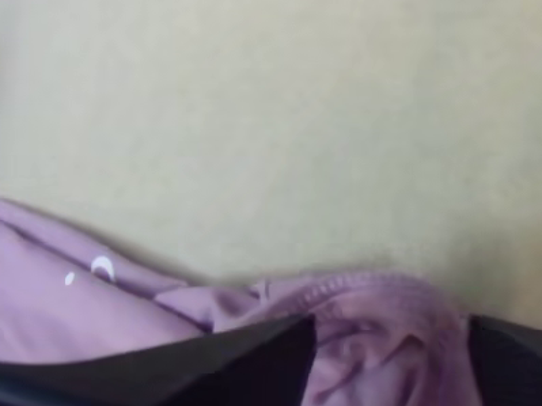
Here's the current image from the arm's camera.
Q1. Of the spot at (224,95) and the bunched shirt at pixel (383,403), which sits deeper in the scene? Reply in plain English.
A1. Given the spot at (224,95) and the bunched shirt at pixel (383,403), the farther one from the lens is the spot at (224,95).

Q2. Of the spot at (436,235) and the spot at (381,398), which sits deeper in the scene? Reply in plain English.
A2. Given the spot at (436,235) and the spot at (381,398), the farther one from the lens is the spot at (436,235).

Q3. Of the spot at (470,394) and the spot at (368,30), which sits deeper in the scene? Reply in plain English.
A3. Given the spot at (470,394) and the spot at (368,30), the farther one from the lens is the spot at (368,30).

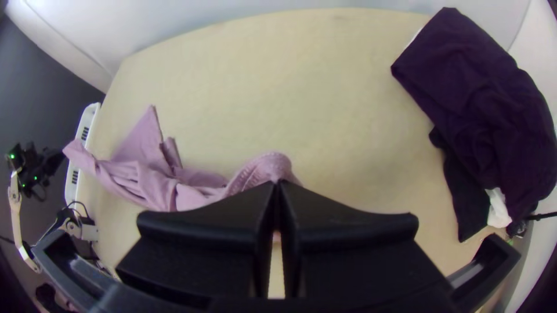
Q4. Of the spot at (152,86) and the spot at (212,183), which sits deeper in the scene? Reply in plain English.
A4. Given the spot at (152,86) and the spot at (212,183), the farther one from the lens is the spot at (152,86).

Q5. Of the spot at (444,128) and the spot at (126,130), which sits deeper in the scene? Reply in plain English.
A5. Given the spot at (444,128) and the spot at (126,130), the farther one from the lens is the spot at (126,130).

Q6. Of the spot at (251,119) and the spot at (360,248), which sits deeper in the scene? Reply in plain English.
A6. Given the spot at (251,119) and the spot at (360,248), the farther one from the lens is the spot at (251,119).

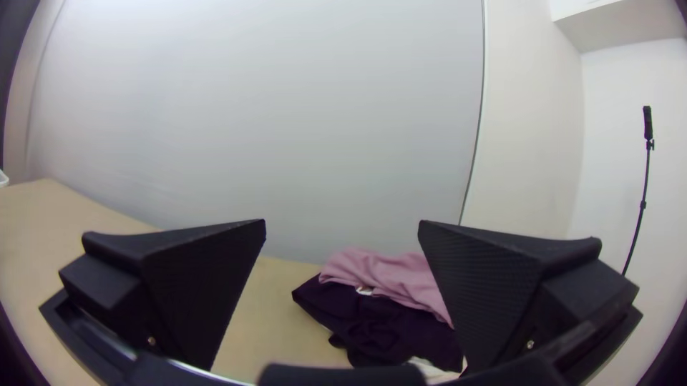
Q7. Of the spot at (177,106) and the dark garments at pixel (378,322), which sits deeper in the scene? Reply in plain English.
A7. Given the spot at (177,106) and the dark garments at pixel (378,322), the farther one from the lens is the spot at (177,106).

Q8. Of the spot at (276,299) and the spot at (151,65), which sits deeper in the scene? Reply in plain English.
A8. Given the spot at (276,299) and the spot at (151,65), the farther one from the lens is the spot at (151,65).

